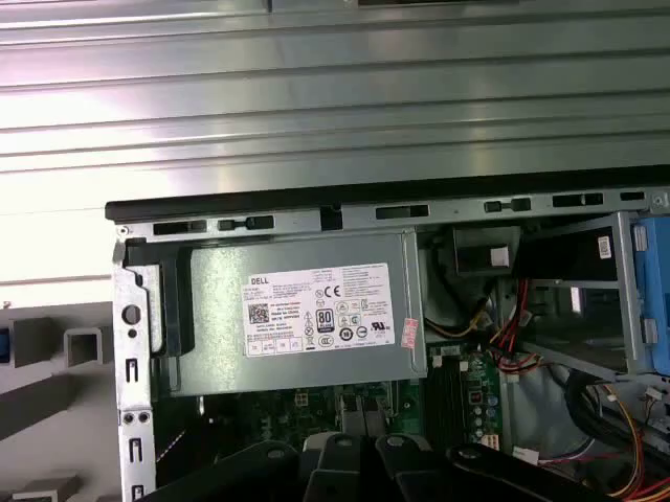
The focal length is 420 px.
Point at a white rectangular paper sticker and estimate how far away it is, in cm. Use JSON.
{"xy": [317, 309], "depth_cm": 21.6}
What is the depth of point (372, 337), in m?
0.215
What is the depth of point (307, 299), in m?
0.216
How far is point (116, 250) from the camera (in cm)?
20.4
